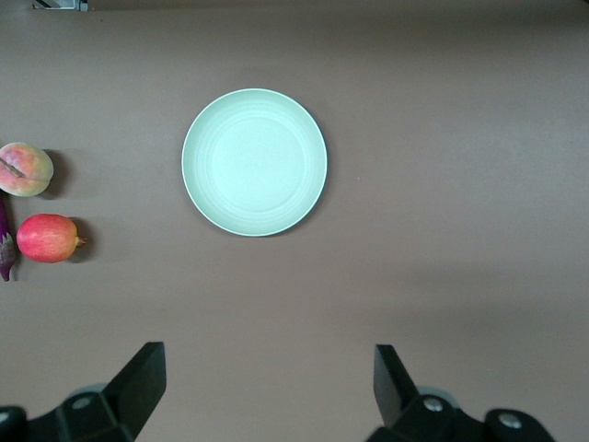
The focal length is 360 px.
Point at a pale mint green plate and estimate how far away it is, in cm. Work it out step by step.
Pixel: (254, 154)
Edges: (202, 110), (306, 214)
Size in pixels = √((306 - 202)² + (214 - 110)²) = 147 px
Physical size ≈ 22.9 cm
Depth = focal length · physical size / size in pixels = 360 · 22.9 / 147 = 56.1 cm
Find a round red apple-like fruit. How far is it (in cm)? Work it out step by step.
Pixel: (48, 238)
Edges: (50, 214), (50, 262)
Size in pixels = 262 - 214 = 48 px
Physical size ≈ 7.5 cm
Depth = focal length · physical size / size in pixels = 360 · 7.5 / 48 = 56.2 cm
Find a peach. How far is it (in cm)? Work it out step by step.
Pixel: (25, 166)
Edges: (26, 144), (26, 195)
Size in pixels = 195 - 144 = 51 px
Physical size ≈ 7.8 cm
Depth = focal length · physical size / size in pixels = 360 · 7.8 / 51 = 55.1 cm
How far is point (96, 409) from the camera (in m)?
0.104
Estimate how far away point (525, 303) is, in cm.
57.1
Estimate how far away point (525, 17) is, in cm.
53.8
